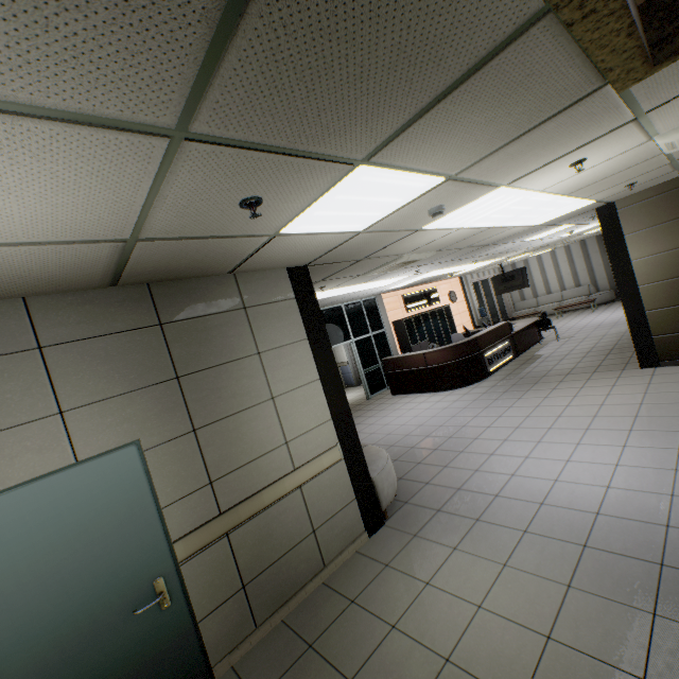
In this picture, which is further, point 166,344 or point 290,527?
point 290,527

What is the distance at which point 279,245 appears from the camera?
2984 millimetres

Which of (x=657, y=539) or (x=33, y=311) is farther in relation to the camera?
(x=657, y=539)

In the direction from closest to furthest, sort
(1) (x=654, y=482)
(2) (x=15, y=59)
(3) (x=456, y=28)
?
(2) (x=15, y=59)
(3) (x=456, y=28)
(1) (x=654, y=482)

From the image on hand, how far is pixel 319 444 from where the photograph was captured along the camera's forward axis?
3.79 metres

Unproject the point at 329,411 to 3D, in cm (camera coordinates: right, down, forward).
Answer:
(-12, 83, 395)

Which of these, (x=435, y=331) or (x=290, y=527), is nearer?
(x=290, y=527)

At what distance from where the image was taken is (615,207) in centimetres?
645

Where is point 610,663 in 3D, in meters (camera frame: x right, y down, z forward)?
(1.65, 1.98, 2.07)

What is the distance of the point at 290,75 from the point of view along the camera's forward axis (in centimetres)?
115

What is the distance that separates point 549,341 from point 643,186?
7048 millimetres

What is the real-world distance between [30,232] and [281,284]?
236cm

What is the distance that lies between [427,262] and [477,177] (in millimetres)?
4539

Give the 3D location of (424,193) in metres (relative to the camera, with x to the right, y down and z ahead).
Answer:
(0.70, -1.20, 2.79)

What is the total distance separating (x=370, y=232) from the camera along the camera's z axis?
3475 mm

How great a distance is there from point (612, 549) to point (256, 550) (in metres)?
3.09

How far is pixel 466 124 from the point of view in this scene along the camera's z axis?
1.84m

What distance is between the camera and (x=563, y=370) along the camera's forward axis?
8055mm

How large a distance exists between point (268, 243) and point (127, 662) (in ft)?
10.3

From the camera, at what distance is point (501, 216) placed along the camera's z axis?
15.4 ft

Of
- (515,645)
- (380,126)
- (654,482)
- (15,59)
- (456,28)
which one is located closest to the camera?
(15,59)

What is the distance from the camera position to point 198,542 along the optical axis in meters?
2.82

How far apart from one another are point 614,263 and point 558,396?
9.25ft
